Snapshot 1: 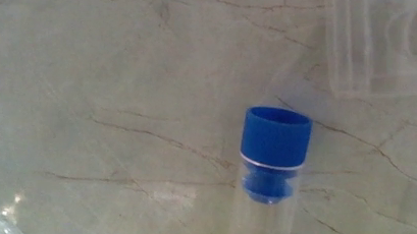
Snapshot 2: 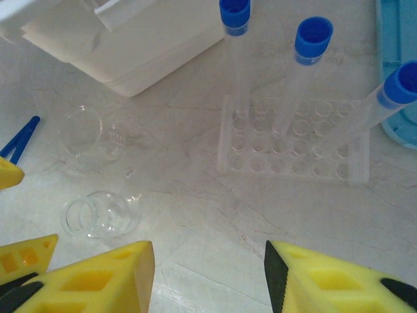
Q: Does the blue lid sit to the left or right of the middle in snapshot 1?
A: right
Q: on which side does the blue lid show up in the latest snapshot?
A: right
